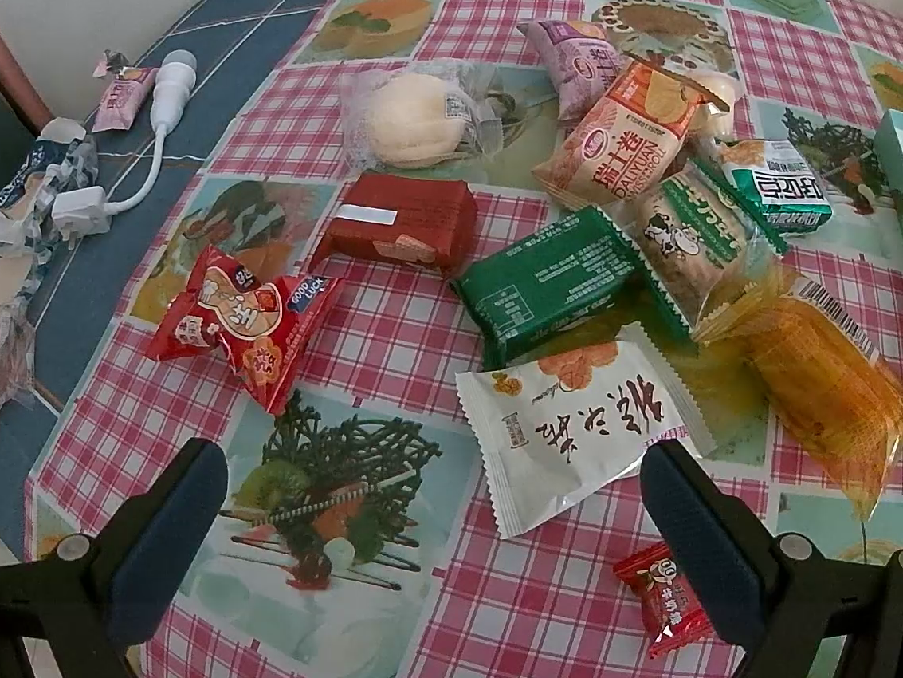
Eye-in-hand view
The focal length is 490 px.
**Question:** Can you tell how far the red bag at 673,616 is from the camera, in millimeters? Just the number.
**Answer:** 126

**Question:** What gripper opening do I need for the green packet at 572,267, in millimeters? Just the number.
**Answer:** 41

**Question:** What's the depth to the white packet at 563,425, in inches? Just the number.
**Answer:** 6.5

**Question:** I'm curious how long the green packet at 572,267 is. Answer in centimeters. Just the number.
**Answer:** 7.1

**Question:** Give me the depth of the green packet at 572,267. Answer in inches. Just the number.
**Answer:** 7.7

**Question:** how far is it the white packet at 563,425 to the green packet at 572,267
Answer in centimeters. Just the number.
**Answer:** 6.6

